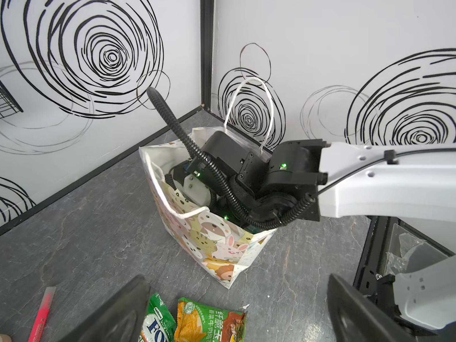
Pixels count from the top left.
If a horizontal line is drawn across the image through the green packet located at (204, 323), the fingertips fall above it.
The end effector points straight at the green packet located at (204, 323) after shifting 6 cm left and 31 cm down.
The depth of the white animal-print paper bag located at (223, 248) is 28 cm.
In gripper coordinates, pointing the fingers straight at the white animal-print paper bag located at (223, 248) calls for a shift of 2 cm left and 13 cm down.
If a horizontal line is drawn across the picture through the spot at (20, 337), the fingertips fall above it.
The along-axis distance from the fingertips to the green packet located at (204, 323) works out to 14 cm.
